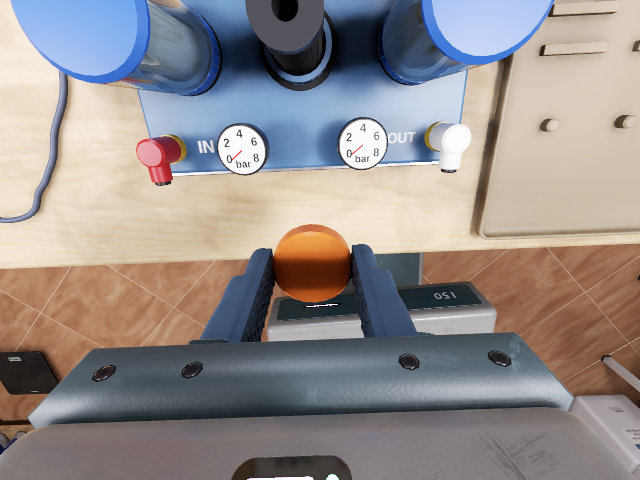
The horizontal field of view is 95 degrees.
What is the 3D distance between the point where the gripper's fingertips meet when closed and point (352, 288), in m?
0.846

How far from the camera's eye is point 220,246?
0.333 m

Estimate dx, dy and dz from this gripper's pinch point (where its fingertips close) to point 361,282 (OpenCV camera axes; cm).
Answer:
(2.2, 0.6, -4.0)

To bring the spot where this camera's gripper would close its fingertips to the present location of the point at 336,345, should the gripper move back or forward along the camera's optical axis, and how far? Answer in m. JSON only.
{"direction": "back", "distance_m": 0.090}

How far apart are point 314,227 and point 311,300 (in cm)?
4.1

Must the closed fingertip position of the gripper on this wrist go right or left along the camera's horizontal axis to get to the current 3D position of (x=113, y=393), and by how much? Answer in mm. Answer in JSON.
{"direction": "left", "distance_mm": 41}

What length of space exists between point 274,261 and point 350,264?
4.0cm

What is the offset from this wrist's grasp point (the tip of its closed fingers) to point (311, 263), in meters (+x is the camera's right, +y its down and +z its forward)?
(0.000, 0.000, -0.012)

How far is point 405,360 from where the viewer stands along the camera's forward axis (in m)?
0.067

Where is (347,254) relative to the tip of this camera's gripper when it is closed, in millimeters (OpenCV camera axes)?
(18, -5, -13)

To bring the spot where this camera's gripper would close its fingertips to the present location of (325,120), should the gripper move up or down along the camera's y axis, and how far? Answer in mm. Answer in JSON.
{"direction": "up", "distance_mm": 114}

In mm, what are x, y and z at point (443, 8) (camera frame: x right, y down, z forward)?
(54, -100, 126)

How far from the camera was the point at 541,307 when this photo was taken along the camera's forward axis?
4.643ft

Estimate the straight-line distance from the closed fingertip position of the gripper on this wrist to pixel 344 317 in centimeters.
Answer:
30.5

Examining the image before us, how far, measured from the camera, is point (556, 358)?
1.547 m

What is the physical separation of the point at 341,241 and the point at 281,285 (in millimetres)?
40

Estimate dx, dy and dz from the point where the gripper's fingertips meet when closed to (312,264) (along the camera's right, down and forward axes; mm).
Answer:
(0, 0, -12)

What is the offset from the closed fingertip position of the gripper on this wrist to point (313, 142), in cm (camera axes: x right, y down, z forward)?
(-0.2, -9.7, 9.0)

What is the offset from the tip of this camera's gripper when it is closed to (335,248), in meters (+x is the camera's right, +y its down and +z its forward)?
(0.012, -0.008, -0.015)

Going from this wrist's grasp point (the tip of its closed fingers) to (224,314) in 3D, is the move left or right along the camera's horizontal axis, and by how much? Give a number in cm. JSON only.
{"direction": "left", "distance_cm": 3.1}
